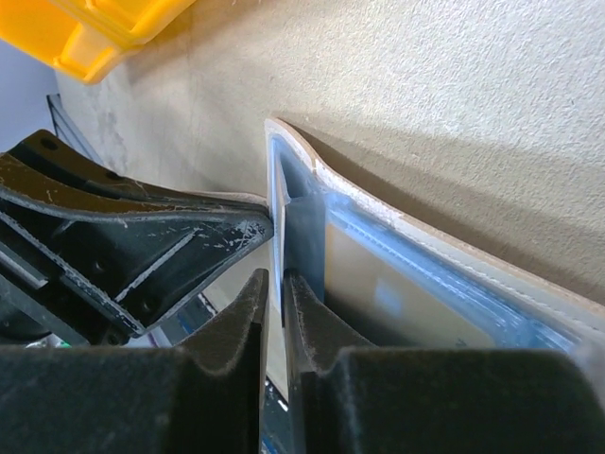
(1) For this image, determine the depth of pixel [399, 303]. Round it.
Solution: about 15 centimetres
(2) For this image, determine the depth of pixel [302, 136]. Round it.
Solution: about 17 centimetres
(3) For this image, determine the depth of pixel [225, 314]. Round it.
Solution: about 10 centimetres
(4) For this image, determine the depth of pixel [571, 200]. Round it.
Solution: about 10 centimetres
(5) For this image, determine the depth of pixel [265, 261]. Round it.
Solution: about 23 centimetres
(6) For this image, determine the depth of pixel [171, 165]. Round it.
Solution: about 29 centimetres
